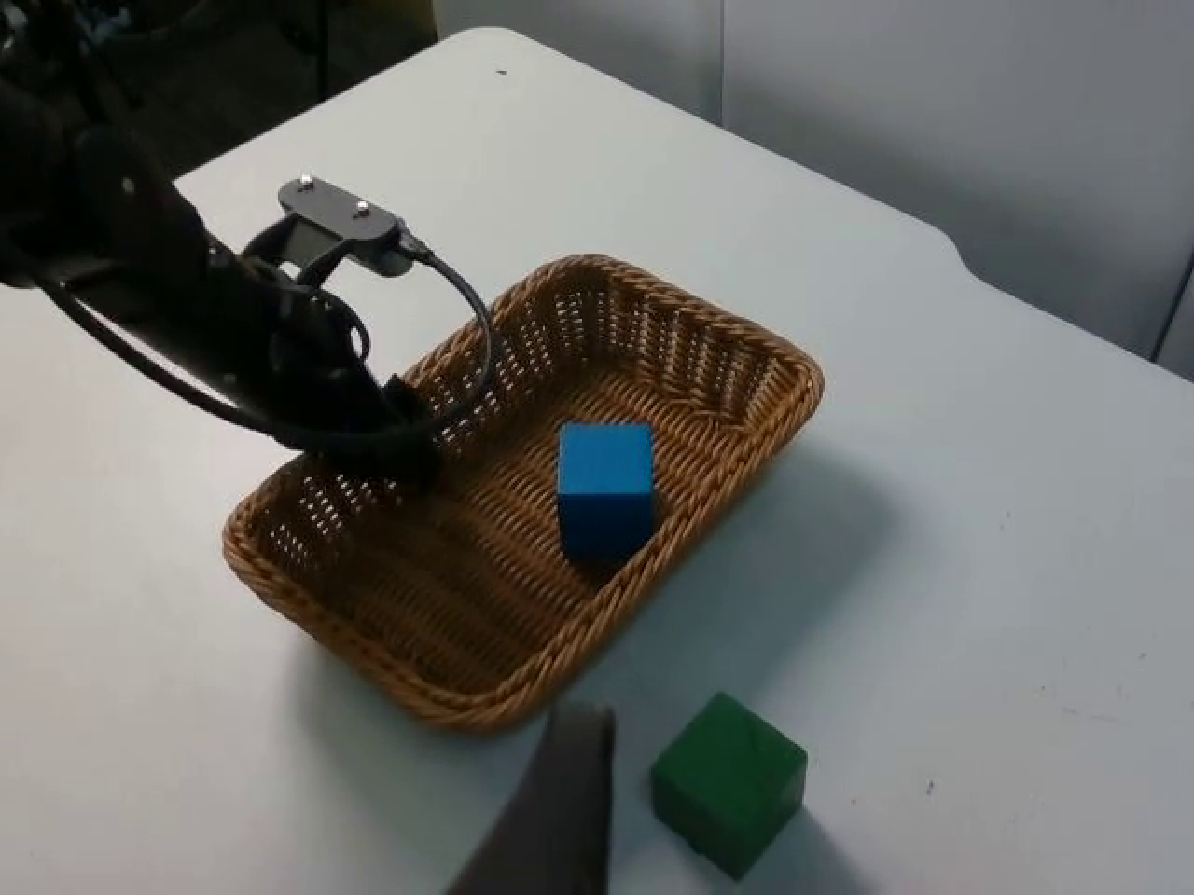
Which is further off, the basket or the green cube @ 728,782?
basket
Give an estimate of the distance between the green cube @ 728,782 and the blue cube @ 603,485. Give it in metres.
0.168
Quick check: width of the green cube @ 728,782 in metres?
0.064
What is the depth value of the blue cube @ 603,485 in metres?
0.584
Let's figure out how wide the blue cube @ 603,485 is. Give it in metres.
0.049
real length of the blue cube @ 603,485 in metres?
0.074
